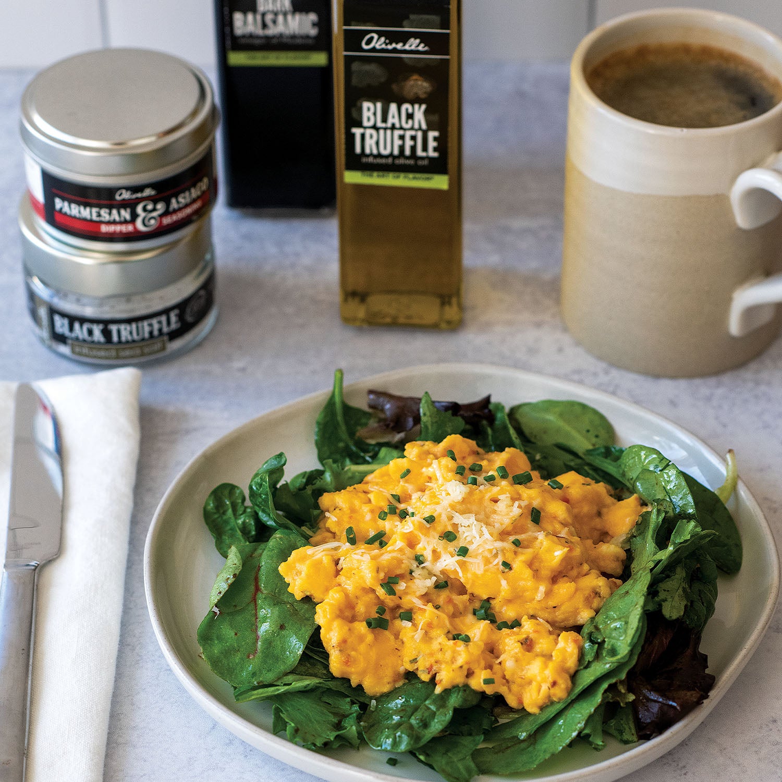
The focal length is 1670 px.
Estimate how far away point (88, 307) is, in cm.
65.0
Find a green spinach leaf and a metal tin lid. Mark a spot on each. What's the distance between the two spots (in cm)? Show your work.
Green spinach leaf: at (595, 655), depth ≈ 52.6 cm
Metal tin lid: at (117, 112), depth ≈ 62.0 cm
Gap in the image plane ≈ 24.9 cm
Depth gap = 62.0 - 52.6 = 9.4 cm
Straight-line distance = √(gap in the image plane² + depth gap²) = √(24.9² + 9.4²) = 26.6 cm
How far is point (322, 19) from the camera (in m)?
0.679
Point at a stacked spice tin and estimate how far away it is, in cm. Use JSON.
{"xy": [120, 204], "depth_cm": 61.9}
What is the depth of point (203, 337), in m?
0.692
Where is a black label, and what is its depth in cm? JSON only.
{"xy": [120, 328], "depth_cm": 65.5}
